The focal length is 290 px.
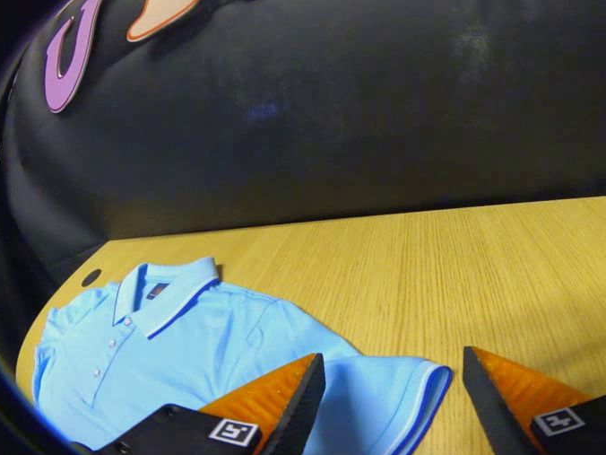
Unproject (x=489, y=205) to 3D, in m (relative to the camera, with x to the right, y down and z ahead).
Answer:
(0.199, -0.028, 0.263)

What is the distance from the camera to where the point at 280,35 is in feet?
0.748

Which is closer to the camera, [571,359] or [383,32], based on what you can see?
[571,359]

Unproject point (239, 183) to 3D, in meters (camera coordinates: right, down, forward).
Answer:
(-0.078, -0.058, 0.337)

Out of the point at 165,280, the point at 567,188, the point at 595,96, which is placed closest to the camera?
the point at 595,96

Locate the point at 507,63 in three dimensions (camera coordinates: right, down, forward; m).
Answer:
(0.174, -0.182, 0.175)

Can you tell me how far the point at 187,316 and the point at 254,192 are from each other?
175 millimetres

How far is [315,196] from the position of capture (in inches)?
12.55

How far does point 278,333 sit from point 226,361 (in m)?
0.046

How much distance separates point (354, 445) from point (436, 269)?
5.87 inches

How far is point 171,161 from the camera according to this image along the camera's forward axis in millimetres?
347

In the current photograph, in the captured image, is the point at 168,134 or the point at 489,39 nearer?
the point at 489,39

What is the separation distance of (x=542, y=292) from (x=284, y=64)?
1.029 ft

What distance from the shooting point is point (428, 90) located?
0.220m

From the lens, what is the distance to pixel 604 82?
13.2 centimetres

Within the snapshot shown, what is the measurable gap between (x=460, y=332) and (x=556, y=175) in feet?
0.789

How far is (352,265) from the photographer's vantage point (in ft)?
0.754

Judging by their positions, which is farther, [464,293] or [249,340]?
[249,340]

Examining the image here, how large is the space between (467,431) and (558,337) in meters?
0.080

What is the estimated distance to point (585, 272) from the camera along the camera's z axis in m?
0.123

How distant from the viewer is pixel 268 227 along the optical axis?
35.2 cm

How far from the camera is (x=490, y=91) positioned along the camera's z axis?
0.198m

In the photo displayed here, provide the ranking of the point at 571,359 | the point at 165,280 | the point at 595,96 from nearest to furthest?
1. the point at 571,359
2. the point at 595,96
3. the point at 165,280
